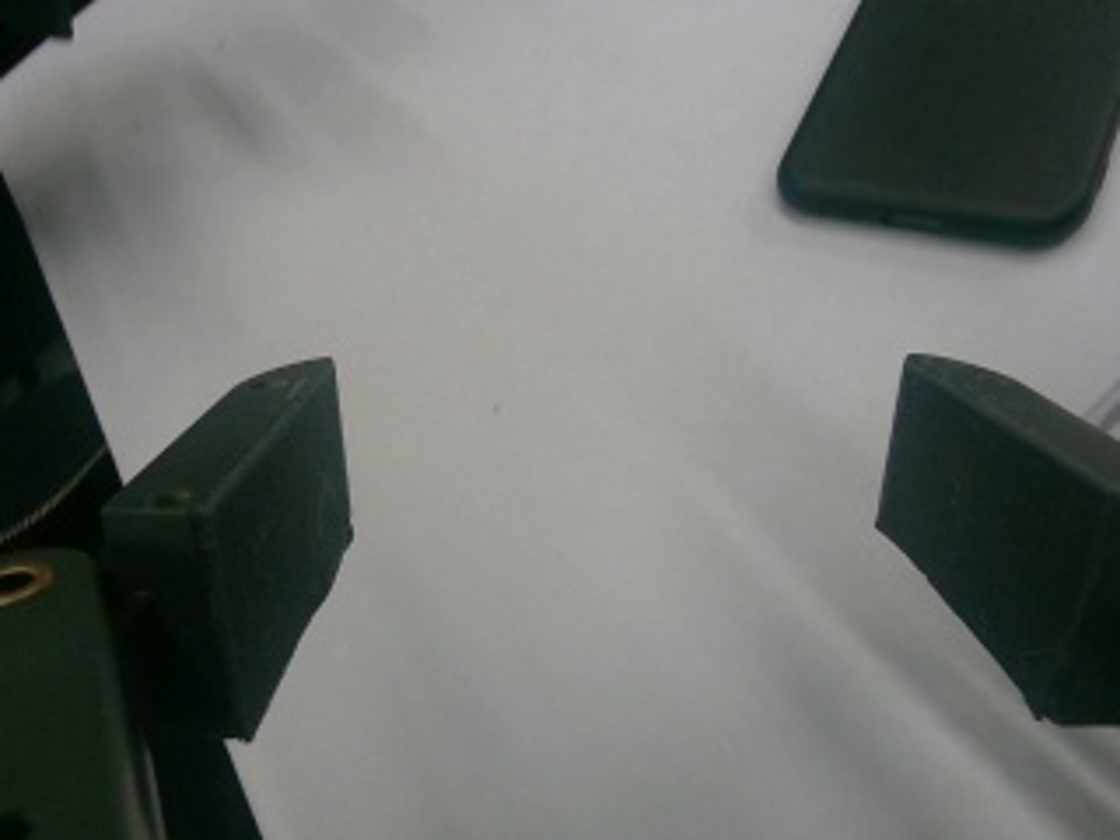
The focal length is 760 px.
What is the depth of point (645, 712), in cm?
16.7
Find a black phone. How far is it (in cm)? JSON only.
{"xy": [971, 106], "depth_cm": 20.1}
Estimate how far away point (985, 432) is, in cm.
8.6
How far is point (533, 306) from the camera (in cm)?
23.4
